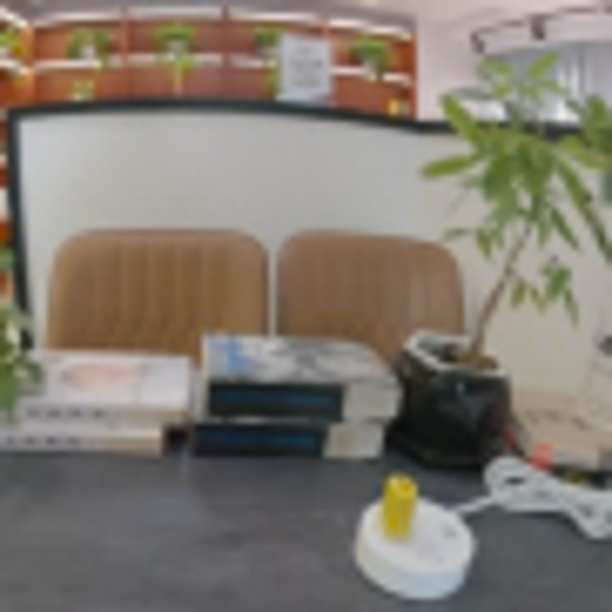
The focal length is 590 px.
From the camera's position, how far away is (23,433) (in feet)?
1.81

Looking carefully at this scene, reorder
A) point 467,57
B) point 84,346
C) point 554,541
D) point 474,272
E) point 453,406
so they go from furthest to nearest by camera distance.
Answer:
point 467,57 > point 474,272 > point 84,346 > point 453,406 > point 554,541

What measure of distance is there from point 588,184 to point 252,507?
780mm

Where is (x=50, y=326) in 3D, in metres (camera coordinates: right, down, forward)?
(-0.478, 0.026, 1.045)

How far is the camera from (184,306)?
1094 millimetres

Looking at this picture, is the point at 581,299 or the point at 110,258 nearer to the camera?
the point at 581,299

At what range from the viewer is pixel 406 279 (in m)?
1.21

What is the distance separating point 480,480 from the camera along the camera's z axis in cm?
60.3

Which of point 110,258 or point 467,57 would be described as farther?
point 467,57

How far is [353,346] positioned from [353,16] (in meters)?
4.72

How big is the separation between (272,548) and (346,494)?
116mm

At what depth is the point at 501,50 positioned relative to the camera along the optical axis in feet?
13.35

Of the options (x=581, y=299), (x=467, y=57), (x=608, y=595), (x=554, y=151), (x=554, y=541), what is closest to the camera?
(x=608, y=595)

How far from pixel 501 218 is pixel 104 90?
15.418 feet

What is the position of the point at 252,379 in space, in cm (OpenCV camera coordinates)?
(-5.3, 7.3, 57.8)

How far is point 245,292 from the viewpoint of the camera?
1.10 metres

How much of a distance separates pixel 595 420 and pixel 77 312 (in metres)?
0.89

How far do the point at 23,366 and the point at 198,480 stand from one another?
243 mm

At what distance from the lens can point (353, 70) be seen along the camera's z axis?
15.628 feet

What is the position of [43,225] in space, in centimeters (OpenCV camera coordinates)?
(-72.4, -25.9, 156.6)

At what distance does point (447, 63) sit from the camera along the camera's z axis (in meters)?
4.69

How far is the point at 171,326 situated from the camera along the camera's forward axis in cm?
109.3

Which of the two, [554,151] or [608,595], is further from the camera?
[554,151]
